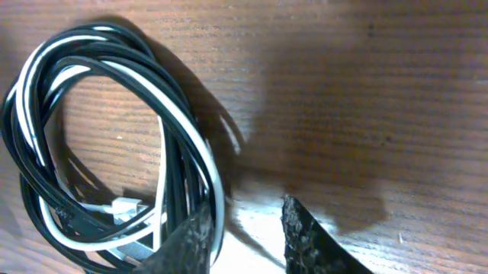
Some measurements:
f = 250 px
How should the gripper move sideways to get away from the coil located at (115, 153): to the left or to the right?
right
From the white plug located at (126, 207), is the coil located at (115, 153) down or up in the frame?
up
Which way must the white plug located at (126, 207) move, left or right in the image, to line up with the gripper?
right
